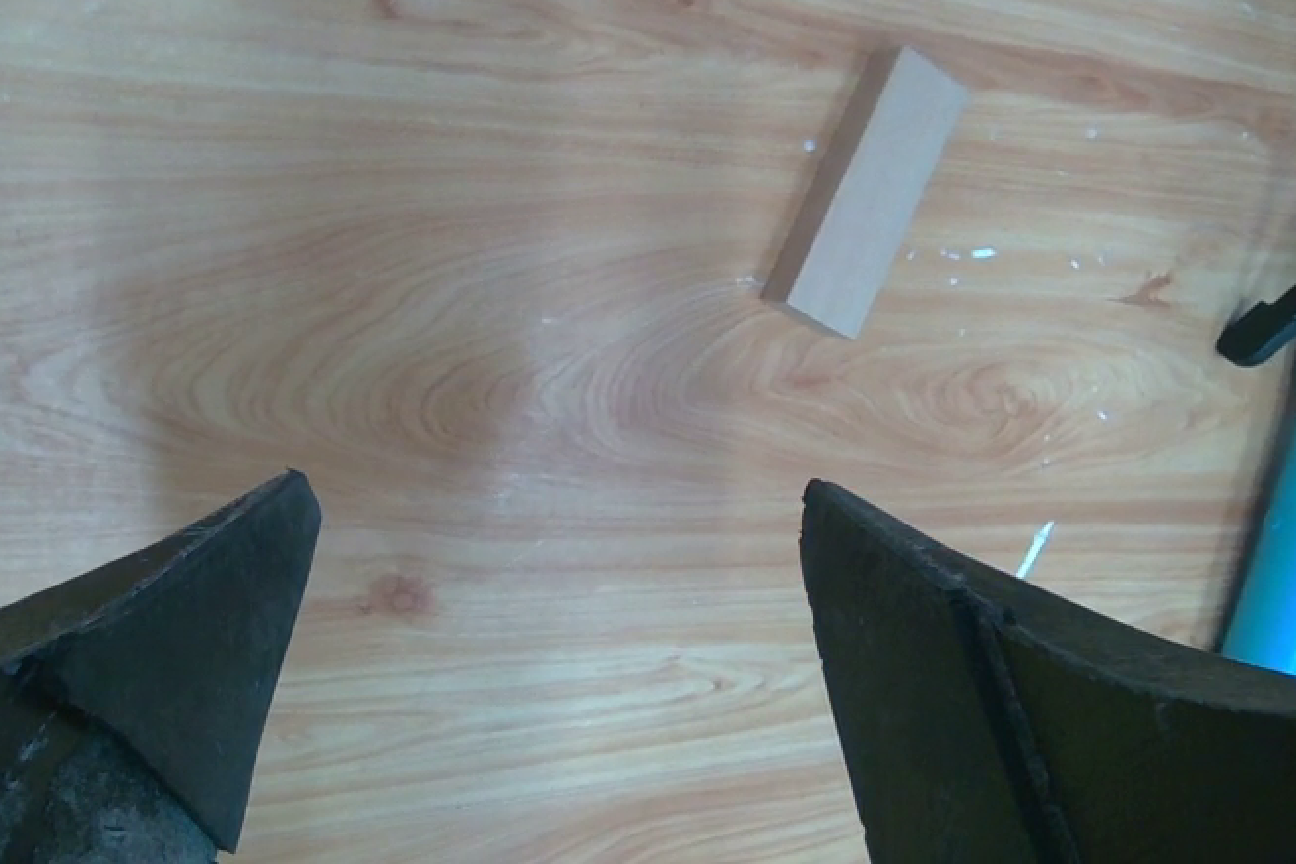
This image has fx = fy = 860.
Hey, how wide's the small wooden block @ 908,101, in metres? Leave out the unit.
0.029
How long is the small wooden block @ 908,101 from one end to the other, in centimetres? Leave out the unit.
7.6
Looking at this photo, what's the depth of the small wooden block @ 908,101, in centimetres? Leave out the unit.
22.5
